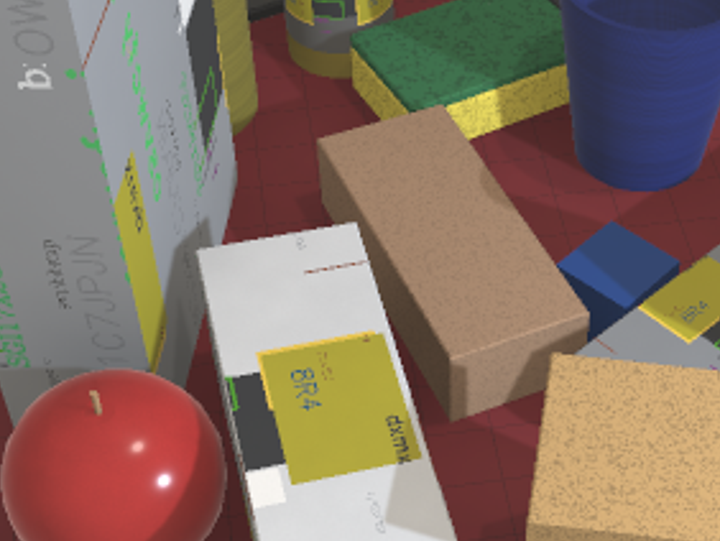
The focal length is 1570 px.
Pick the nearer of point 277,54 and the cup @ 644,75.
cup @ 644,75
Determine whether point 511,322 is positioned at a distance of less than 40 inches from the camera.
yes
Estimate the distance that separates the cup @ 644,75 and the box @ 450,259. I need it in inches. A rough figure will do.
5
